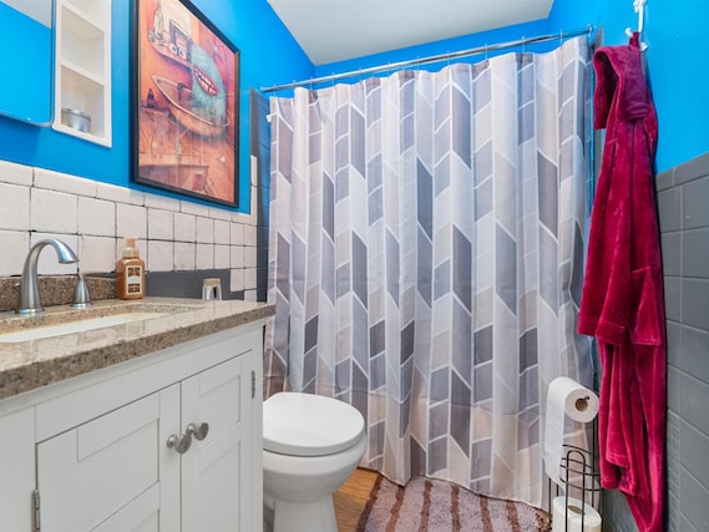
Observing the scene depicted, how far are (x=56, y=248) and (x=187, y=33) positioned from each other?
1.08 metres

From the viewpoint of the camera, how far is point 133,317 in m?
0.98

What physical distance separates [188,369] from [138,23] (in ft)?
3.82

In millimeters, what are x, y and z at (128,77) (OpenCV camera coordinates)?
(-729, -607, 1137)

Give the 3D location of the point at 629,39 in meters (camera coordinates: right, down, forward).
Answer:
(0.79, -0.65, 1.06)

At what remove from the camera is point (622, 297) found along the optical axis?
0.98 metres

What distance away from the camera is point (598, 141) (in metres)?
1.38

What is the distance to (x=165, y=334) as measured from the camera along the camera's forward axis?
0.61 metres

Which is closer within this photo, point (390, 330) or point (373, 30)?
point (390, 330)

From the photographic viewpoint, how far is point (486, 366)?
1.57 m

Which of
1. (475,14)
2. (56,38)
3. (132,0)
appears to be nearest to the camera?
(56,38)

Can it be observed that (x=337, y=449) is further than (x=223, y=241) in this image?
No

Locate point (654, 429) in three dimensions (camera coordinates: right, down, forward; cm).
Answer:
(73, 40, 91)

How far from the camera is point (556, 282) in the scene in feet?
4.78

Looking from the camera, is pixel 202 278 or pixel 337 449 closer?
pixel 337 449

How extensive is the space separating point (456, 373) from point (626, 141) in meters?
1.04

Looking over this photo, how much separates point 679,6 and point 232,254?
1612mm

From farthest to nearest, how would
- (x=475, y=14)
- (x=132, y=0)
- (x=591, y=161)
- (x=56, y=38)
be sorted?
(x=475, y=14) > (x=591, y=161) > (x=132, y=0) > (x=56, y=38)

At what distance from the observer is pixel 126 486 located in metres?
0.57

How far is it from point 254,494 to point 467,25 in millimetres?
2483

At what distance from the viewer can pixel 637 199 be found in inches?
38.2

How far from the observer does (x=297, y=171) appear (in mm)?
1813

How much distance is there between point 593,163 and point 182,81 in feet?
5.27
